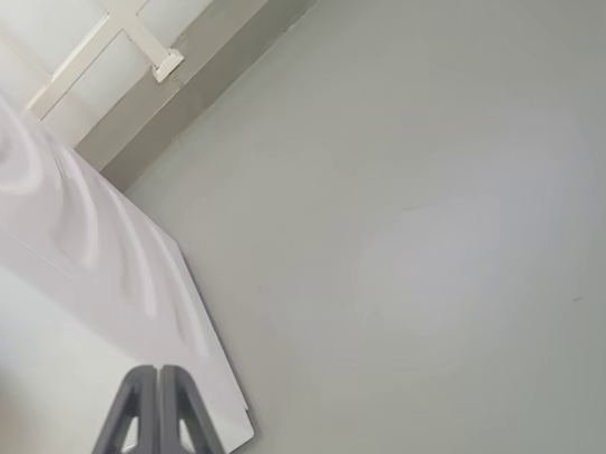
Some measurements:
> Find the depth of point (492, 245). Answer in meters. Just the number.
0.629
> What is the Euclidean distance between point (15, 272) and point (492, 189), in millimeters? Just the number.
511
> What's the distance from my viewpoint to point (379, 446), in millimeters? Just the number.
537
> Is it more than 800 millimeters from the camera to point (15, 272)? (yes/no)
no
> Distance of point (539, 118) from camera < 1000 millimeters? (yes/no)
yes
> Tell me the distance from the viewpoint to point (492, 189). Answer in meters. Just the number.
0.678
